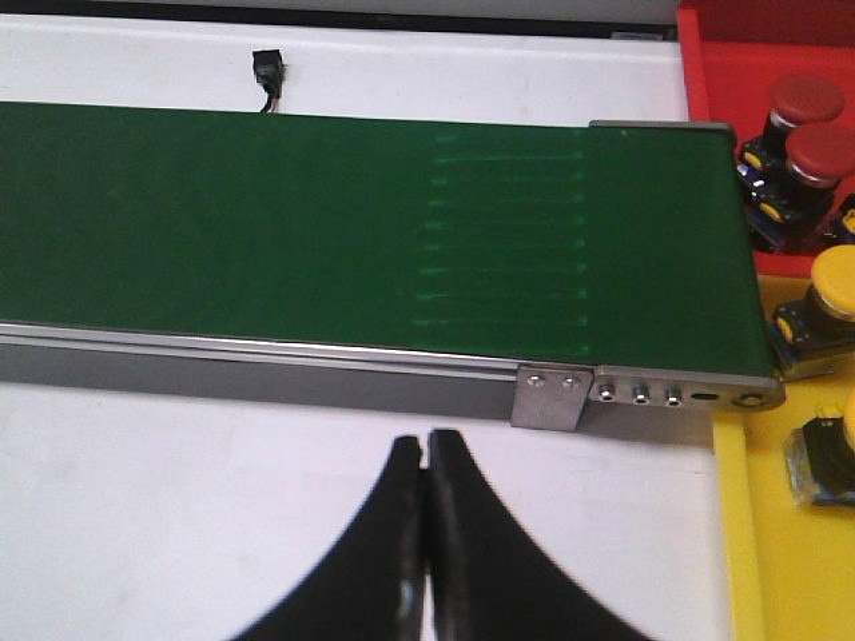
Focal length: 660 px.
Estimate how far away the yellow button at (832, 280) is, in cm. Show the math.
Physical span: about 3.0 cm
Edge pixels: (832, 247), (832, 310)
Span in pixels = 310 - 247 = 63 px
Distance from the camera = focal length * physical span / span in pixels = 660 * 3.0 / 63 = 31.4 cm
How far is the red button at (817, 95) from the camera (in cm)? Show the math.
Physical span: about 3.6 cm
Edge pixels: (773, 101), (842, 93)
Span in pixels = sqrt((842 - 773)^2 + (101 - 93)^2) = 69 px
Distance from the camera = focal length * physical span / span in pixels = 660 * 3.6 / 69 = 34.4 cm
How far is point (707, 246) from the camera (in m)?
0.320
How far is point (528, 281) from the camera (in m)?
0.314
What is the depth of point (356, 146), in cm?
36.6
